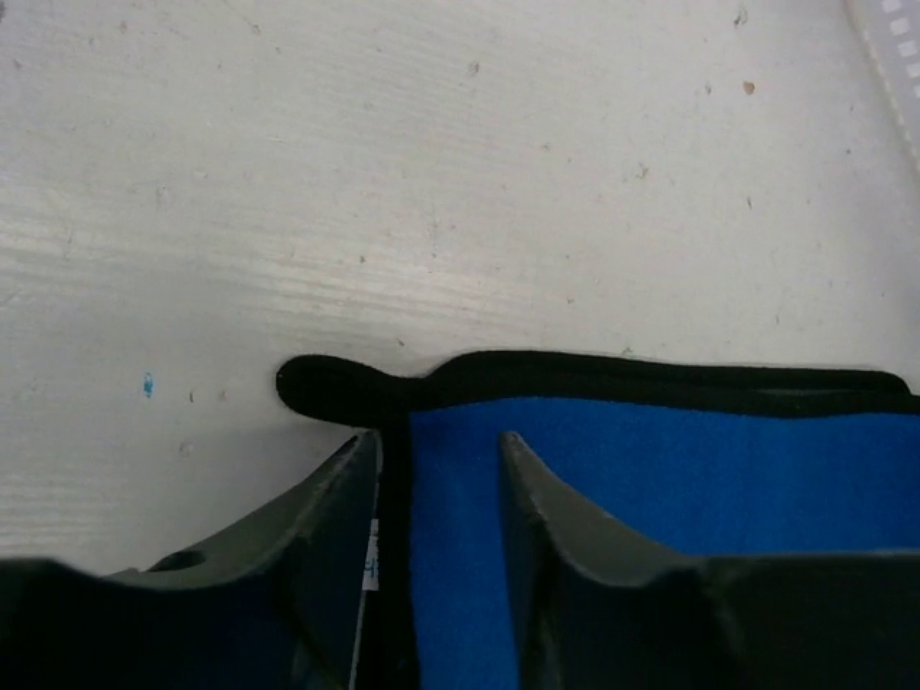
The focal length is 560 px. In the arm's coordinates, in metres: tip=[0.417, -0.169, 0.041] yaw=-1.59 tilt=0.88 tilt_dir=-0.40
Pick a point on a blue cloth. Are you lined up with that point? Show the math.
Blue cloth: pixel (710, 482)
Where the gripper would land if it went straight down: (406, 425)
Gap right in the picture ~ 0.125 m
Gap up in the picture ~ -0.031 m
Picture right, in the arm's axes = (cos(yaw), sin(yaw)) = (cos(-1.59), sin(-1.59)) = (-0.019, -1.000)
Picture up, in the arm's axes = (-sin(yaw), cos(yaw)) = (1.000, -0.019)
Move = gap right * picture right + gap up * picture up = 0.125 * (-0.019, -1.000) + (-0.031) * (1.000, -0.019) = (-0.033, -0.124) m
New position = tip + move = (0.417, -0.169) + (-0.033, -0.124) = (0.384, -0.293) m
Distance to move = sqrt((-0.033)**2 + (-0.124)**2) = 0.128 m
Lined up (within 0.02 m)? 0.128 >= 0.02, so no
